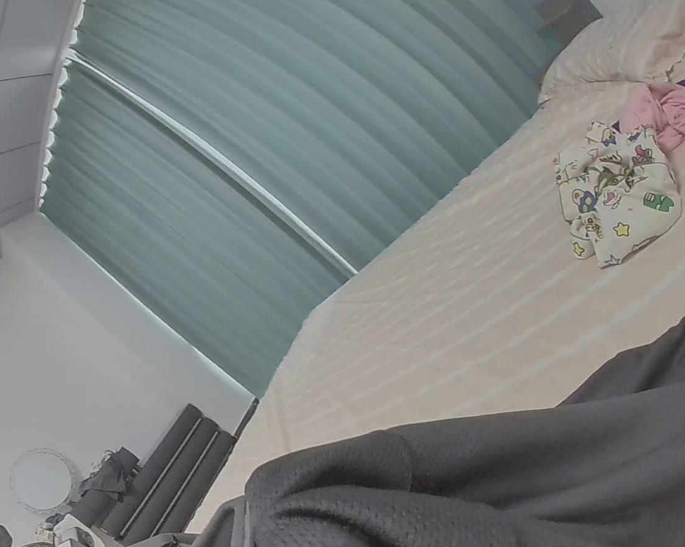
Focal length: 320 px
Operator: camera to the spot at <28, 213> longer than camera to the spot at <467, 112>?
Robot: Yep
Operator: camera to the spot at <451, 365> longer than camera to the spot at <369, 403>?
Robot: Nope
Operator: camera to the spot at <73, 210> longer than camera to the spot at <159, 71>?
Robot: Yep
Operator: depth from camera for the spot at <347, 89>
I need it in metres.
Robot: 1.6
Operator: What is the direct line distance between the spot at <159, 71> and the spot at <467, 112> in metres?
Robot: 1.7
Operator: Give me the direct distance from the spot at <73, 210> to the spot at <369, 403>. I need it in metres.
Robot: 3.0
